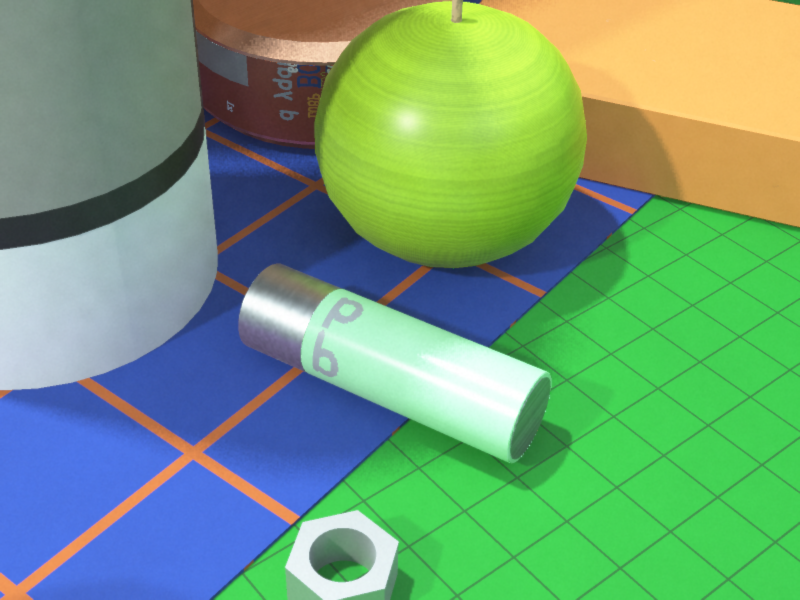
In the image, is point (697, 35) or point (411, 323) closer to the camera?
point (411, 323)

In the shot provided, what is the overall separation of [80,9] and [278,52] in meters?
0.111

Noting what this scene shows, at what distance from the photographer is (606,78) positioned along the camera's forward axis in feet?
1.071

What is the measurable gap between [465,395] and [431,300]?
55 mm

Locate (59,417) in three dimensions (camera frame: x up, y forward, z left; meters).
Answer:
(-0.026, 0.259, 0.076)

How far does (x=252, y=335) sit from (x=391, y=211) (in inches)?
1.70

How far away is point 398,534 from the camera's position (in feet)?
0.778

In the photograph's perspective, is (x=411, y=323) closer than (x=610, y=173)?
Yes

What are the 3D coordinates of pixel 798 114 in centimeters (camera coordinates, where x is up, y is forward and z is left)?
(5.0, 31.4, -10.8)

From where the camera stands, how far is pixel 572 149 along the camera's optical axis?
0.277 metres

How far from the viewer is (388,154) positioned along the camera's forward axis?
26.5 centimetres

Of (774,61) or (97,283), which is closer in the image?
(97,283)

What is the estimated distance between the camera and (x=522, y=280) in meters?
0.300

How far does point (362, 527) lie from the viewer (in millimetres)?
226

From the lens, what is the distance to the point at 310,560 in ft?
0.734

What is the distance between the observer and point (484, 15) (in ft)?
0.912

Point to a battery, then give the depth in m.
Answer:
(396, 361), 0.249 m

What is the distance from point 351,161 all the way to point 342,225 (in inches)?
1.83
